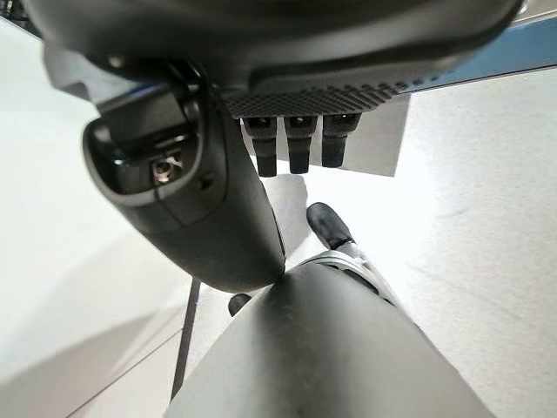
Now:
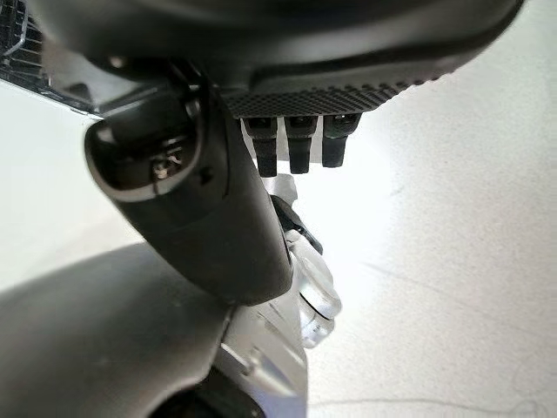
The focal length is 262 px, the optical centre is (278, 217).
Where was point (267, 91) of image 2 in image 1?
on the gripper
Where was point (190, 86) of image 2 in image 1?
on the gripper
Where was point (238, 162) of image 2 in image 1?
on the gripper
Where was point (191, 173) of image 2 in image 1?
on the gripper
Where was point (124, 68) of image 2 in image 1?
on the gripper
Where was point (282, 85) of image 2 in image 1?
on the gripper
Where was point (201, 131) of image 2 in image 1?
on the gripper
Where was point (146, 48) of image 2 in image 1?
on the gripper
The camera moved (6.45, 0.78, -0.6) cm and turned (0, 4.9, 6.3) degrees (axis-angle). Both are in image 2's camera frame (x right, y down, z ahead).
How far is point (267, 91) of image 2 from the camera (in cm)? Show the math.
In image 1: it moves with the camera, so can't triangulate
Depth by eye ≈ 6.6 cm
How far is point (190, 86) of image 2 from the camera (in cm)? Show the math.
In image 1: it moves with the camera, so can't triangulate
Depth by eye ≈ 5.1 cm
